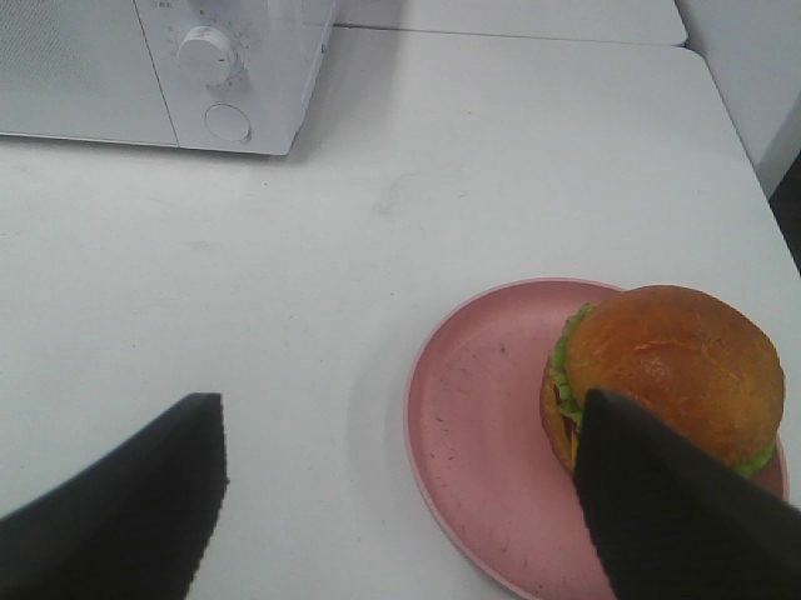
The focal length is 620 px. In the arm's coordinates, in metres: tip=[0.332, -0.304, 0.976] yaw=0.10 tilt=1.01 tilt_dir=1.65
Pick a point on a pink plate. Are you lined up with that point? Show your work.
Pink plate: pixel (481, 425)
Going straight down, the gripper lands: below the picture
Gap right in the picture ≈ 0.061 m
Gap up in the picture ≈ 0.108 m
Picture right, in the arm's axes = (cos(yaw), sin(yaw)) = (cos(0.10), sin(0.10)) = (0.995, 0.100)
Picture up, in the arm's axes = (-sin(yaw), cos(yaw)) = (-0.100, 0.995)
Move = gap right * picture right + gap up * picture up = 0.061 * (0.995, 0.100) + 0.108 * (-0.100, 0.995) = (0.050, 0.114) m
New position = tip + move = (0.332, -0.304) + (0.050, 0.114) = (0.382, -0.190) m
Distance to move = sqrt(0.050^2 + 0.114^2) = 0.124 m
Lined up (within 0.02 m)? 0.124 >= 0.02, so no
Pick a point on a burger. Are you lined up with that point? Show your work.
Burger: pixel (665, 369)
Going straight down, the gripper lands: below the picture
Gap right in the picture ≈ 0.135 m
Gap up in the picture ≈ 0.097 m
Picture right, in the arm's axes = (cos(yaw), sin(yaw)) = (cos(0.10), sin(0.10)) = (0.995, 0.100)
Picture up, in the arm's axes = (-sin(yaw), cos(yaw)) = (-0.100, 0.995)
Move = gap right * picture right + gap up * picture up = 0.135 * (0.995, 0.100) + 0.097 * (-0.100, 0.995) = (0.125, 0.110) m
New position = tip + move = (0.332, -0.304) + (0.125, 0.110) = (0.457, -0.194) m
Distance to move = sqrt(0.125^2 + 0.110^2) = 0.167 m
Lined up (within 0.02 m)? 0.167 >= 0.02, so no
